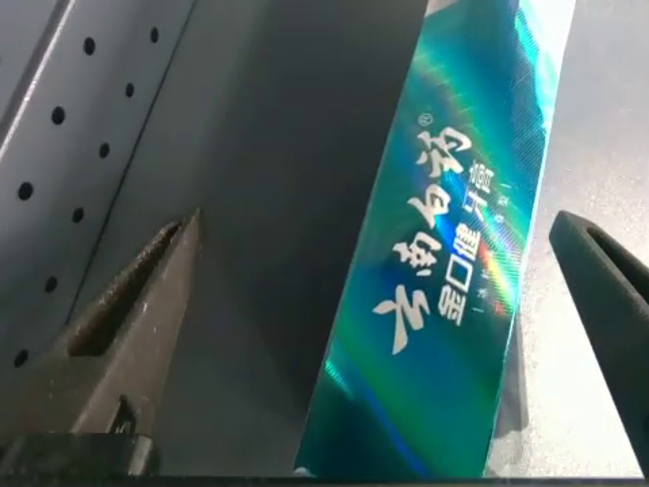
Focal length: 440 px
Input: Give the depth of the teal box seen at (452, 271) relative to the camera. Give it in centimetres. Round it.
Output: Approximately 9 centimeters.
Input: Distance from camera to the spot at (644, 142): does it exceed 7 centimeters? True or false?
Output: True.
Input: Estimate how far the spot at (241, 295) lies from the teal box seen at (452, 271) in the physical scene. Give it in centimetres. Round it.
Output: Approximately 8 centimeters.
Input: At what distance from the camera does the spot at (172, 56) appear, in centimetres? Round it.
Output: Approximately 18 centimeters.
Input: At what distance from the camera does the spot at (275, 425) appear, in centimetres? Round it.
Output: Approximately 14 centimeters.
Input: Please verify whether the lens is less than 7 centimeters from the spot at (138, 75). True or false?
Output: False.
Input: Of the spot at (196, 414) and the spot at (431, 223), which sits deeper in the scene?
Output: The spot at (196, 414).
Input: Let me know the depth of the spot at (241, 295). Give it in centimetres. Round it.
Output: Approximately 15 centimeters.
